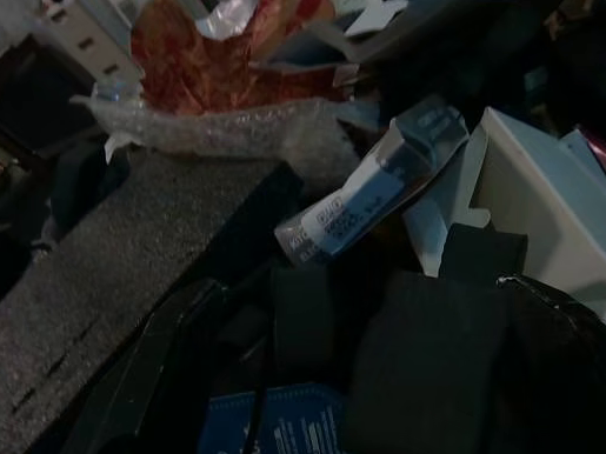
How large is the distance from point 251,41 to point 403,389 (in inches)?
9.18

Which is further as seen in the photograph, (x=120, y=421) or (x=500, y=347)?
(x=500, y=347)

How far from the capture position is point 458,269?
0.126 meters

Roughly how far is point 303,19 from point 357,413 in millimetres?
237

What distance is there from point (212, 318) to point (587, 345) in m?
0.067

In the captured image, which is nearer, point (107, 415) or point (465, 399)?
point (107, 415)

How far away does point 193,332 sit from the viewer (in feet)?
0.286

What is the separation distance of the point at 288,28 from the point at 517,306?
225 millimetres

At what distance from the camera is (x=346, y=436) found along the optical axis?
95mm

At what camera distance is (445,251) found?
135 millimetres

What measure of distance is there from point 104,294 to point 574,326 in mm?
223

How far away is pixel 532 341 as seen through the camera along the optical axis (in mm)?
89

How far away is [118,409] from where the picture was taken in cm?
6.8

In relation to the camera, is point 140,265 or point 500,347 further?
point 140,265

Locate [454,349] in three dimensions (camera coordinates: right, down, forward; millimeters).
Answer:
(32, 26, 100)

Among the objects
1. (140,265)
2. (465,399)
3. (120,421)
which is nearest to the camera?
(120,421)

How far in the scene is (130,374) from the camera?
0.074 m

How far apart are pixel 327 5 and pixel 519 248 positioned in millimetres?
206

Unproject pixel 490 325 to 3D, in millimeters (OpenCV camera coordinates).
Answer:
(39, 21, 98)

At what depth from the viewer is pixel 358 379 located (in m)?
0.102

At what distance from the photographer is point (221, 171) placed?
261 millimetres

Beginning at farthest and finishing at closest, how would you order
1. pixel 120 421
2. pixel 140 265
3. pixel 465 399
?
pixel 140 265
pixel 465 399
pixel 120 421

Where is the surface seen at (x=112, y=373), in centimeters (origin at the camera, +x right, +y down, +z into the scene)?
(-3.0, 2.3, 7.7)
